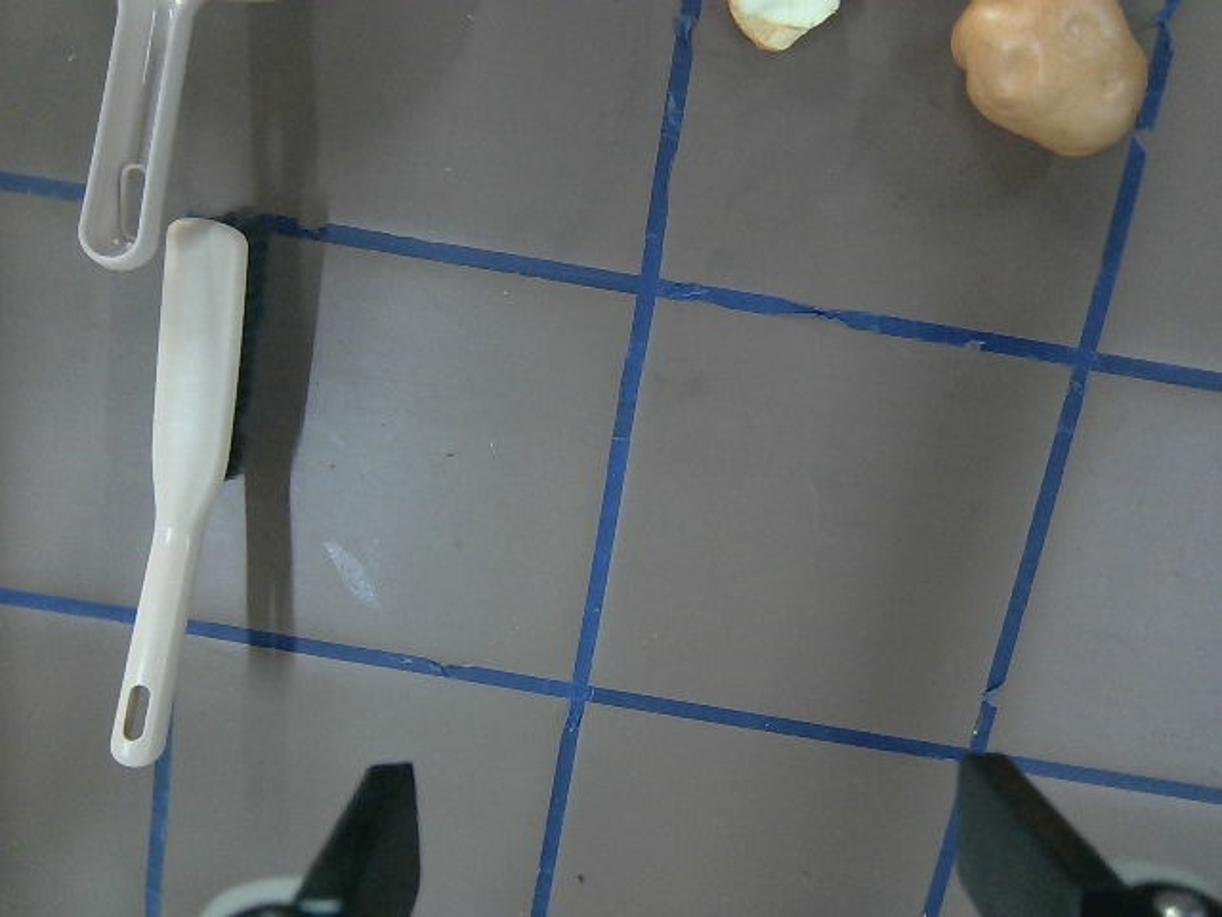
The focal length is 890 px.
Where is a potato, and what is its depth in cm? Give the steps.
Position in the image: (1051, 65)
Edges: (965, 78), (1146, 78)
Span in pixels = 1146 - 965 = 181 px
Real span ≈ 8.0 cm
Depth = focal length × real span / span in pixels = 890 × 8.0 / 181 = 39.3 cm
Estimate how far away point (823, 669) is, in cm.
51.5
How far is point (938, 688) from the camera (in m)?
0.514
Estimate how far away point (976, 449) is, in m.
0.484
